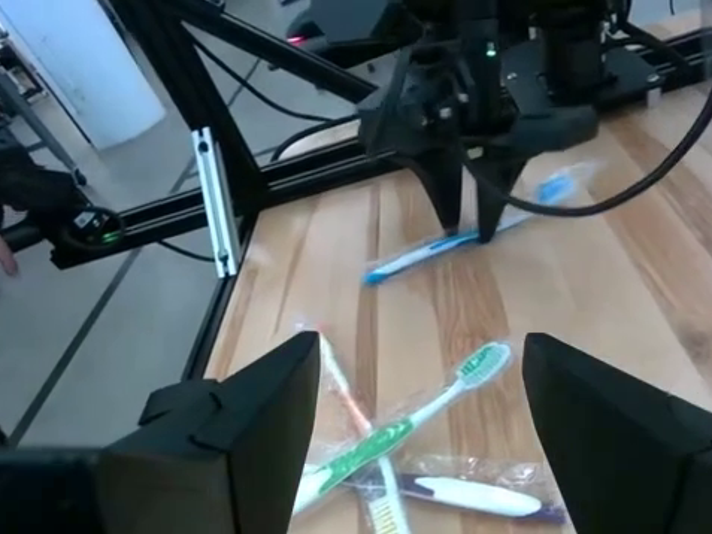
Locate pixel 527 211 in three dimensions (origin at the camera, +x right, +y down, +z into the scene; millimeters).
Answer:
(130, -42, 361)

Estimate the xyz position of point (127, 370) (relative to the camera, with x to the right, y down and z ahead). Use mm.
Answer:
(-893, 407, 1935)

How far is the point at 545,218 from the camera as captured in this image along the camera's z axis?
1.241 feet

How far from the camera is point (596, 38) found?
1.415 feet

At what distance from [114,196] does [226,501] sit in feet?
11.75

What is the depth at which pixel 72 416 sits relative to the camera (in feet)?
6.02

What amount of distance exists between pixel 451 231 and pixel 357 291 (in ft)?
0.30

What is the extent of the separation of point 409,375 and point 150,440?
0.26 meters

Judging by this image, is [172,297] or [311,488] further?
[172,297]

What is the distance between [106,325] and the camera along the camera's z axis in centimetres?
224.4

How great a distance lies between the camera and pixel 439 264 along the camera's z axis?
1.251 ft

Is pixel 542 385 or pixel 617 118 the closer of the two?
pixel 542 385

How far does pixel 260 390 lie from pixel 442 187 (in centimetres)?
31.8

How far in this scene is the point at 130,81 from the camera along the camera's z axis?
3.73 metres

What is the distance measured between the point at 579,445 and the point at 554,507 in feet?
0.57

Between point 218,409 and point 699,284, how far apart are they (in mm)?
312

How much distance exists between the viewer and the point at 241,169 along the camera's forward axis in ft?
1.73

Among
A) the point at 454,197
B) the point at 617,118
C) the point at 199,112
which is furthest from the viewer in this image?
the point at 199,112

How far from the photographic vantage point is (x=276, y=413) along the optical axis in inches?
3.02

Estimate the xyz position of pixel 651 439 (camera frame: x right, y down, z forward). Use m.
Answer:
(0.039, 0.023, 0.062)

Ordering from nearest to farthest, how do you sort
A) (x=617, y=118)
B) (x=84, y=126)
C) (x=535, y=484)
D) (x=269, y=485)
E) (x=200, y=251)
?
(x=269, y=485)
(x=535, y=484)
(x=617, y=118)
(x=200, y=251)
(x=84, y=126)

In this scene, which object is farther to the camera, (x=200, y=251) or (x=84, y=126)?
(x=84, y=126)

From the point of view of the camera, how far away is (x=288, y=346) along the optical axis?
9.8cm
